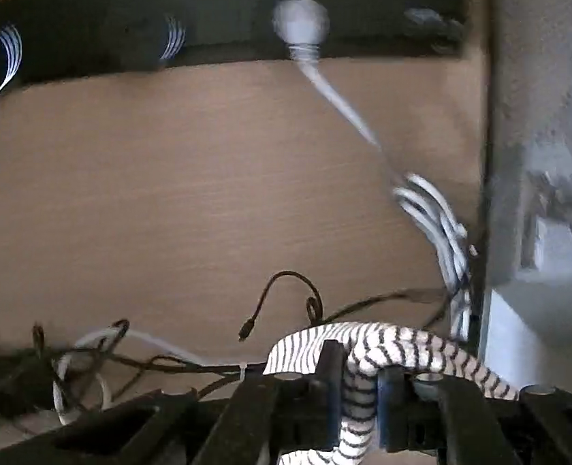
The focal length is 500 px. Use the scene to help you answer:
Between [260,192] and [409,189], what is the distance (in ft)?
0.406

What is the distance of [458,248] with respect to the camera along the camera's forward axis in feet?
1.383

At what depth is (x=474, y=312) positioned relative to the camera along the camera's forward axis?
0.395 m

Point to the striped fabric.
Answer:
[357, 425]

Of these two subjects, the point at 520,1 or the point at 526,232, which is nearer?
the point at 520,1

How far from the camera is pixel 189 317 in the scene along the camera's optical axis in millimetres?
450

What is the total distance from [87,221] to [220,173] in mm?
129

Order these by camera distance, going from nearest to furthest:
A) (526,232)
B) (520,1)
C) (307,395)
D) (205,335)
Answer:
(307,395) < (520,1) < (526,232) < (205,335)

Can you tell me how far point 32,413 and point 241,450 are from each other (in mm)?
441

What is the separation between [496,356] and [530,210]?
129 mm

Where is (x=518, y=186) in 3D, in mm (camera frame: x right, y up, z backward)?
(158, 32, -322)

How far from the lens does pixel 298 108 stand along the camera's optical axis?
1.346 ft

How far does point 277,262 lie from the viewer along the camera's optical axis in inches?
17.35

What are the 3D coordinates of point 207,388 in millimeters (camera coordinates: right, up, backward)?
(-73, -140, -444)

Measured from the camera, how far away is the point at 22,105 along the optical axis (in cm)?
40.3

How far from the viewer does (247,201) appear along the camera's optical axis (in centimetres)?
42.9

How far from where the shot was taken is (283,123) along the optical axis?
16.28 inches

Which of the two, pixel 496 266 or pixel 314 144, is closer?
pixel 496 266
